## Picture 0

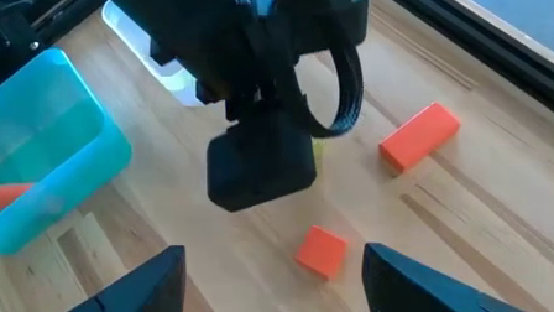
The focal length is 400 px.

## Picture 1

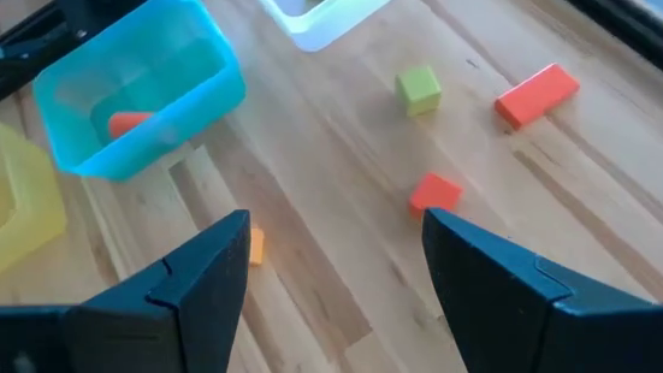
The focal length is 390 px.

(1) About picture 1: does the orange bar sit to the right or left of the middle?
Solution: right
